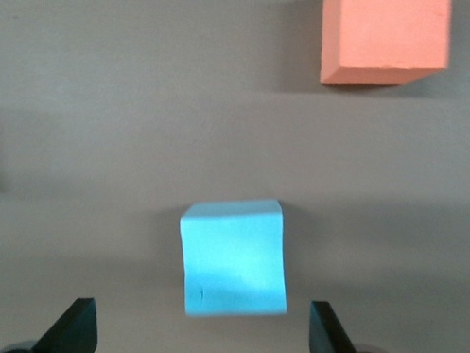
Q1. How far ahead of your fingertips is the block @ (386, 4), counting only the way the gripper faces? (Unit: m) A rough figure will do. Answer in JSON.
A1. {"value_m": 0.06}

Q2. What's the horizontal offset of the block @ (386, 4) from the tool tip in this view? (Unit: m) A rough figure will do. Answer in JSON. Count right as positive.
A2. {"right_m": 0.10}

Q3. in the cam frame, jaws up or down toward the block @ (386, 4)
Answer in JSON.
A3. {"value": "up"}

